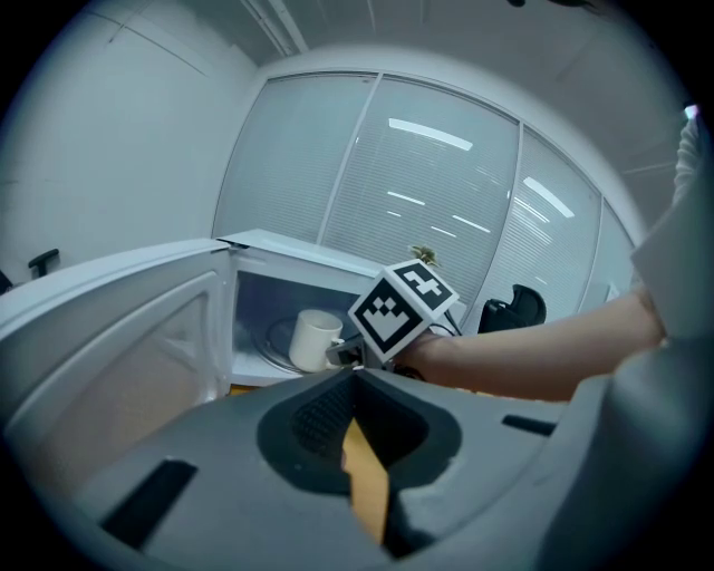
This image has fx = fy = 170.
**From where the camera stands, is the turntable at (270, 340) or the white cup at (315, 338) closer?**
white cup

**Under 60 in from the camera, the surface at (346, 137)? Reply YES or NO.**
YES

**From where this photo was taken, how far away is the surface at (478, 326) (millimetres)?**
968

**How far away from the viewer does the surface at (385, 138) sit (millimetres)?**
876

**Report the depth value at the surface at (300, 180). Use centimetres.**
101.8

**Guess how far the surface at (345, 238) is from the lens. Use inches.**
41.0

